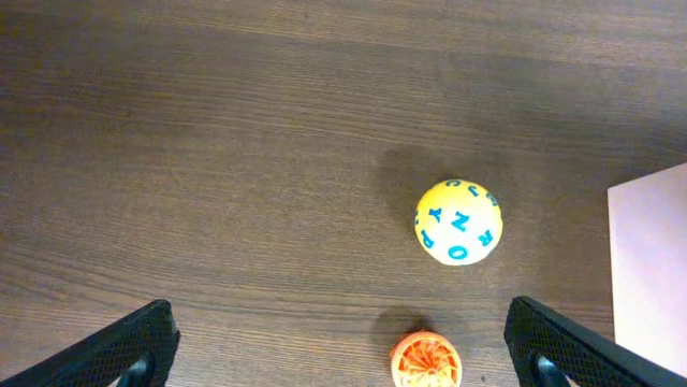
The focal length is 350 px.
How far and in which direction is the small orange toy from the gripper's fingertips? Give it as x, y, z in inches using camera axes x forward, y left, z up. 6.4, -2.4, -3.5
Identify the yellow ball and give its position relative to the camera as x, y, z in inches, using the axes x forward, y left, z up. 9.6, -3.1, -0.8
